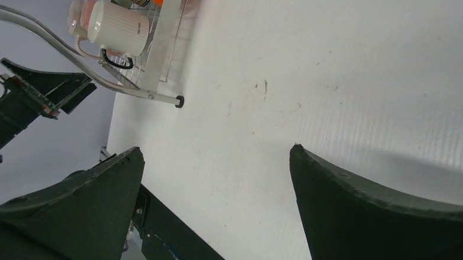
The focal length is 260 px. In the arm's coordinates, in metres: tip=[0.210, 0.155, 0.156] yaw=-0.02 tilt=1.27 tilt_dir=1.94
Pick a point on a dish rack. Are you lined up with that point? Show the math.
Dish rack: pixel (150, 77)
Spot straight below the gripper: (336, 159)
Error right in the image ≈ -0.275 m
Error up in the image ≈ 0.149 m
Image right, in the arm's axes = (cos(yaw), sin(yaw)) = (cos(-0.02), sin(-0.02)) = (1.000, -0.020)
Image up, in the arm's axes = (-sin(yaw), cos(yaw)) = (0.020, 1.000)
Move = error right × image right + error up × image up = -0.275 × (1.000, -0.020) + 0.149 × (0.020, 1.000) = (-0.272, 0.154) m
New position = tip + move = (0.210, 0.155) + (-0.272, 0.154) = (-0.062, 0.309) m
Distance to move = √((-0.272)² + 0.154²) = 0.313 m
Lined up (within 0.02 m)? 0.313 ≥ 0.02, so no
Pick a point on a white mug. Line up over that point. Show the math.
White mug: pixel (119, 26)
Spot straight below the gripper: (336, 159)
Error right in the image ≈ -0.329 m
Error up in the image ≈ 0.253 m
Image right, in the arm's axes = (cos(yaw), sin(yaw)) = (cos(-0.02), sin(-0.02)) = (1.000, -0.020)
Image up, in the arm's axes = (-sin(yaw), cos(yaw)) = (0.020, 1.000)
Move = error right × image right + error up × image up = -0.329 × (1.000, -0.020) + 0.253 × (0.020, 1.000) = (-0.324, 0.260) m
New position = tip + move = (0.210, 0.155) + (-0.324, 0.260) = (-0.114, 0.415) m
Distance to move = √((-0.324)² + 0.260²) = 0.415 m
Lined up before the move (within 0.02 m)? 0.415 ≥ 0.02, so no
